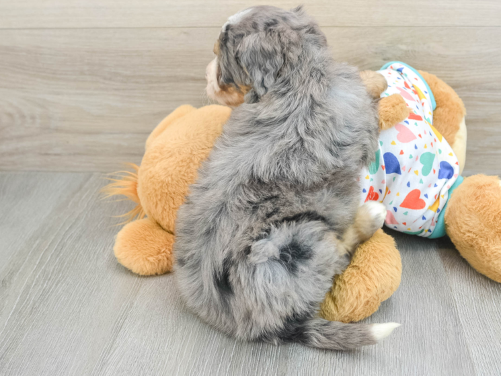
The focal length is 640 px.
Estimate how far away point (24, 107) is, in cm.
80.2
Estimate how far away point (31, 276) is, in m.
0.669
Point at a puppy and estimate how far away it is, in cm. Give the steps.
Location: (279, 186)
Endpoints: (268, 340), (290, 11)
Size in the image = sqrt((290 - 268)^2 + (340 - 11)^2) = 330 px
Physical size: about 28.6 cm
Depth = focal length * physical size / size in the image = 640 * 28.6 / 330 = 55.5 cm
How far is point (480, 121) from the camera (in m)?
0.768
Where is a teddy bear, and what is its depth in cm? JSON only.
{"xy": [376, 261], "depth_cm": 59.0}
